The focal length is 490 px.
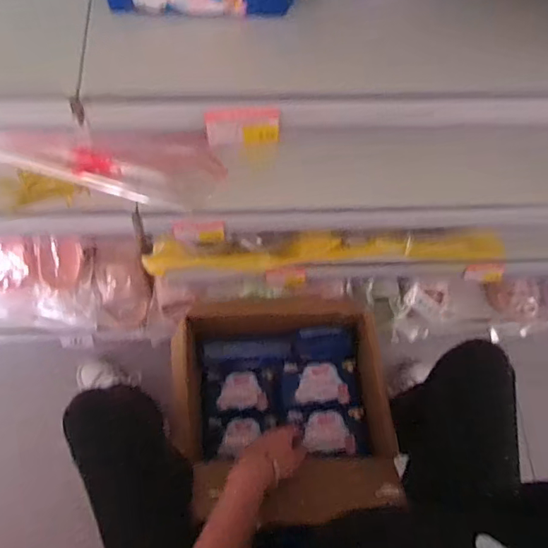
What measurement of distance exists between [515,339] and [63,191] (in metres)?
0.985

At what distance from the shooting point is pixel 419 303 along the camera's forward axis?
1.078 meters

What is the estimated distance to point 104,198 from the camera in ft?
2.247

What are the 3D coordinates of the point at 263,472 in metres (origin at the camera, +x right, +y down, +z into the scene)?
(-0.014, 0.247, 0.602)

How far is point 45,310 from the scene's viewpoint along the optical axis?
107.2 centimetres

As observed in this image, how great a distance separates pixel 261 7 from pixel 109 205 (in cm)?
34.5

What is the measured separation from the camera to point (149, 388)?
3.544ft

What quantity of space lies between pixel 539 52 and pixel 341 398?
595 mm

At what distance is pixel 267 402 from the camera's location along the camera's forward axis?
2.988ft

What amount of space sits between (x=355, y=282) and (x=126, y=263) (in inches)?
19.63

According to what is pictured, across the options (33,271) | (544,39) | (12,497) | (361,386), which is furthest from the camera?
(12,497)

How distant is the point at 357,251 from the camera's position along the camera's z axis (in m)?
0.862

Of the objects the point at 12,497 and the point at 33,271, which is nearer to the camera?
the point at 33,271

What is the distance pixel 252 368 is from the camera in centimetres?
94.1

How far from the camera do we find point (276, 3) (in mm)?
479

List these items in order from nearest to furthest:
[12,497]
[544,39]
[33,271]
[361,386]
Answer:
[544,39]
[361,386]
[33,271]
[12,497]

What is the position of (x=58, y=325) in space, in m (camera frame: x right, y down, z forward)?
(-0.485, 0.117, 1.095)

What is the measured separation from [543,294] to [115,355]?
3.204 ft

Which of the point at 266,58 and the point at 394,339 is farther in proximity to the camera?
the point at 394,339

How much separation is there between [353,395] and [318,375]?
0.234ft

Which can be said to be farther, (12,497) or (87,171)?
(12,497)

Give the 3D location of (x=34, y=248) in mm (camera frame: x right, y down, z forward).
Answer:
(-494, -53, 1002)

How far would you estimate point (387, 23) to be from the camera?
65.1cm
